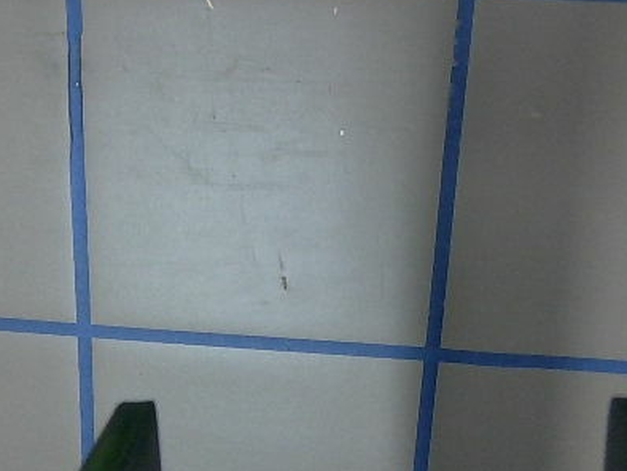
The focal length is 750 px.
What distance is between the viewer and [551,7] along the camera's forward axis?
0.44 metres

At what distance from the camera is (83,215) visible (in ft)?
1.62

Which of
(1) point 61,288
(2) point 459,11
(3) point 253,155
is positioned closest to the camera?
(2) point 459,11

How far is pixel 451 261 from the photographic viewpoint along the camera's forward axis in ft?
1.59

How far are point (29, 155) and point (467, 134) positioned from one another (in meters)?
0.28

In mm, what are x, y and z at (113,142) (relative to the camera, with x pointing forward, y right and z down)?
(480, -128, -60)

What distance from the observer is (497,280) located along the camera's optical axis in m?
0.48

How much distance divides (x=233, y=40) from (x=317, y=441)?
0.913 feet

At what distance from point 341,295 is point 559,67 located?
198 mm

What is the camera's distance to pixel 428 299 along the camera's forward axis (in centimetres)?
49.1

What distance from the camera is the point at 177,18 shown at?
457 mm

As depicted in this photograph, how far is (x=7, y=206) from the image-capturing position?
0.50 meters

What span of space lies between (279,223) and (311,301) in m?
0.06

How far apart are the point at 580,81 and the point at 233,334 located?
27.6cm

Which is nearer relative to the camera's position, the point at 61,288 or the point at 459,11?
the point at 459,11

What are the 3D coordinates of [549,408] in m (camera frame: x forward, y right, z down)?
(0.505, 0.161, 0.118)

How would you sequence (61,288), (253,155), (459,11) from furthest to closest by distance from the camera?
(61,288) > (253,155) > (459,11)

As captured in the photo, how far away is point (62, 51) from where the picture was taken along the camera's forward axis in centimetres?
46.7

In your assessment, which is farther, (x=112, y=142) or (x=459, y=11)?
(x=112, y=142)

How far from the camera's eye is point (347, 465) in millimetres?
529

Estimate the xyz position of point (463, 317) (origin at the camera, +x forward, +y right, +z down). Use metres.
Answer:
(0.493, 0.100, 0.054)

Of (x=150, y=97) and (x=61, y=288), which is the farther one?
(x=61, y=288)

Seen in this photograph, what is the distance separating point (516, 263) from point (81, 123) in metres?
0.29
